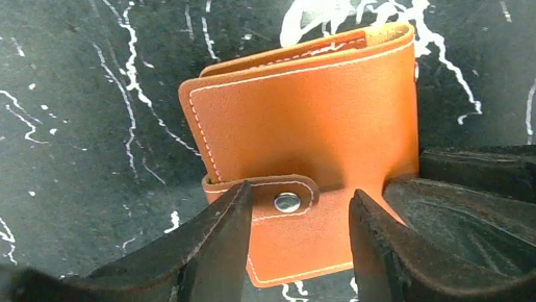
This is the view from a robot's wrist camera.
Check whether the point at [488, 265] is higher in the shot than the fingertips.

no

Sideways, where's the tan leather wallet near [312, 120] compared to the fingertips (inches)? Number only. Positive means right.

+0.2

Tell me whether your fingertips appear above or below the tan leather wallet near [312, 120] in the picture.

below

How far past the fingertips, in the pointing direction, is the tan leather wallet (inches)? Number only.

0.5

